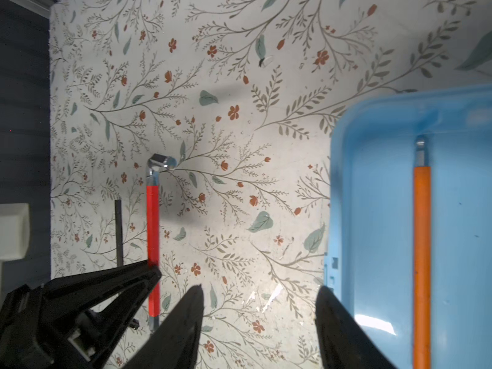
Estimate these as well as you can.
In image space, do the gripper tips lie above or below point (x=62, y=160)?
below
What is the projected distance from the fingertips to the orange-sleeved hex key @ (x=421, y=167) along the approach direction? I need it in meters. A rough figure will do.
0.08
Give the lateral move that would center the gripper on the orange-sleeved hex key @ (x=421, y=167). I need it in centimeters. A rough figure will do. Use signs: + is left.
-13
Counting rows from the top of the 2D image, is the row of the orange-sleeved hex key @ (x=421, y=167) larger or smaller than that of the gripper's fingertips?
smaller
